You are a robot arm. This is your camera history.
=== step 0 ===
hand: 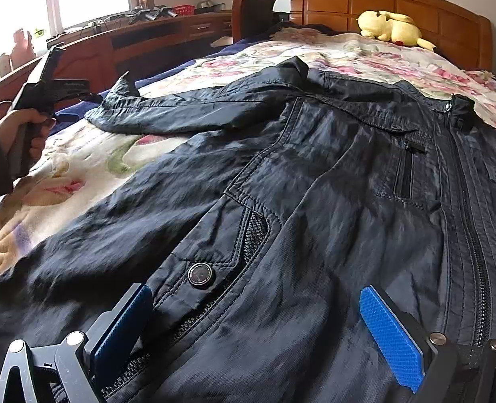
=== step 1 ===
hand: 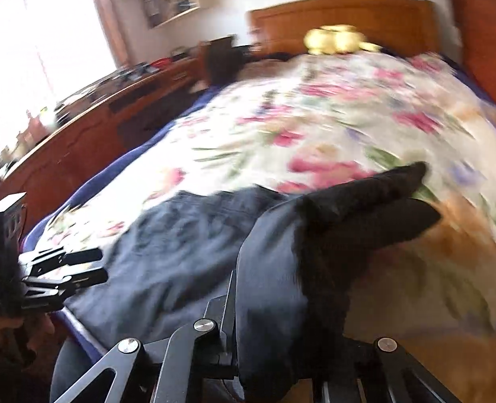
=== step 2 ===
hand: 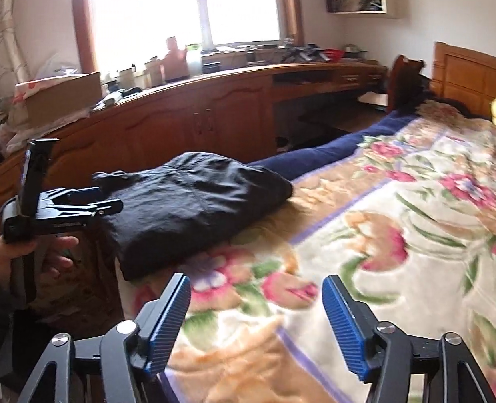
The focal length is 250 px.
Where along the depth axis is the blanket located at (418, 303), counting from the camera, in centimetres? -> 25.3
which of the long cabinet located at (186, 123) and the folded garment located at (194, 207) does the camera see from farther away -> long cabinet
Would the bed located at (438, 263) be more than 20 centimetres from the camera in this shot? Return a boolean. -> True
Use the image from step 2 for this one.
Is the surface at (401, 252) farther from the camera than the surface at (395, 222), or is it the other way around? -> surface at (395, 222)
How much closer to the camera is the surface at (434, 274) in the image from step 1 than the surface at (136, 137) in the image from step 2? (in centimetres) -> 61.4
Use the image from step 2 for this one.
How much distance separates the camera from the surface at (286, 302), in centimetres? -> 29.1
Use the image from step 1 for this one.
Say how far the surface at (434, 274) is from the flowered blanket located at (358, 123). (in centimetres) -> 45.6
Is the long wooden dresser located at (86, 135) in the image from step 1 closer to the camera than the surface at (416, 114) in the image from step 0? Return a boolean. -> False
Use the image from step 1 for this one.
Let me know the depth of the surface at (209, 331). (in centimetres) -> 7.7
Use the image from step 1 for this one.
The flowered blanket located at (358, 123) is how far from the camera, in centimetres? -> 56.6
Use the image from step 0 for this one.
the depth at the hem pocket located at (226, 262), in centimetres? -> 12.6
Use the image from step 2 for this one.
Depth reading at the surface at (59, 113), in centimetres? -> 56.6
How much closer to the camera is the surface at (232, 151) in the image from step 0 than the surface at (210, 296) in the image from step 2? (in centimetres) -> 8.8
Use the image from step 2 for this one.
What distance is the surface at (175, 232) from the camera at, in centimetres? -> 33.8
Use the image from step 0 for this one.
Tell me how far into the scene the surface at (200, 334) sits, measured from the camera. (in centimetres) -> 9.9
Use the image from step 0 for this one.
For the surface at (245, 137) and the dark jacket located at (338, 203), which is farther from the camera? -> surface at (245, 137)
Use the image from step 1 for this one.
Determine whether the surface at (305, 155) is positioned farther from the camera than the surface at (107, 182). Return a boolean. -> False
